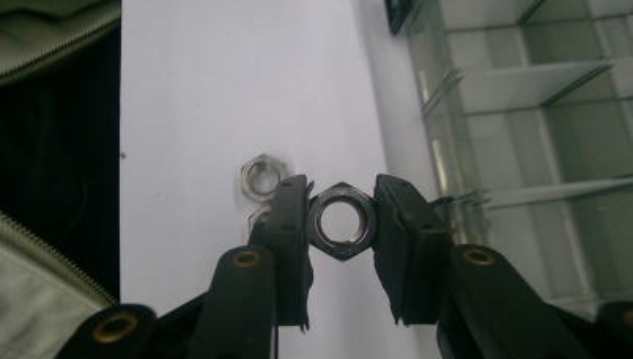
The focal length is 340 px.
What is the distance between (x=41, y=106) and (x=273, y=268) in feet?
0.72

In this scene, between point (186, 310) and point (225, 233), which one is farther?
point (225, 233)

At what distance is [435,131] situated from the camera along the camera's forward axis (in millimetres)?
171

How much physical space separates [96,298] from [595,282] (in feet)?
0.81

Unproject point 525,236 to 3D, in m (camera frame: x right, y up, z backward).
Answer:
(0.099, -0.027, -0.163)

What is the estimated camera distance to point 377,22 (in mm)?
186

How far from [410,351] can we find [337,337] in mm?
33

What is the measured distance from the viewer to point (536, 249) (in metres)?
0.16

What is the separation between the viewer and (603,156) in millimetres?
144

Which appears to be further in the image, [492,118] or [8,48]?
[8,48]

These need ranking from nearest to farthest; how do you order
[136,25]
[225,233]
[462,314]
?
[462,314]
[225,233]
[136,25]

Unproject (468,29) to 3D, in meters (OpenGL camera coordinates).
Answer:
(0.082, 0.081, -0.185)

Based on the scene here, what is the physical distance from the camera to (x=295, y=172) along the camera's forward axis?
166 millimetres

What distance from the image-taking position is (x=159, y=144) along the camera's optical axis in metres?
0.17

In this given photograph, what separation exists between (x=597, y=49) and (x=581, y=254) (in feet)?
0.30

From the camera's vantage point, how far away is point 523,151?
172 millimetres

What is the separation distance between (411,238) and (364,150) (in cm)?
10.3

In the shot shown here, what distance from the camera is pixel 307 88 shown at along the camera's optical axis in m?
0.17

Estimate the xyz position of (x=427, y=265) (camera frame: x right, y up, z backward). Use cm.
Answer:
(2.3, -1.8, -7.1)

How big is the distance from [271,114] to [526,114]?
13.0 cm

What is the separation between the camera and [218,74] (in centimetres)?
17.5

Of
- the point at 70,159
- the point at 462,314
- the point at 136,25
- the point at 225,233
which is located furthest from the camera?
the point at 70,159

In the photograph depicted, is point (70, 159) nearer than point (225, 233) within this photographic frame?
No
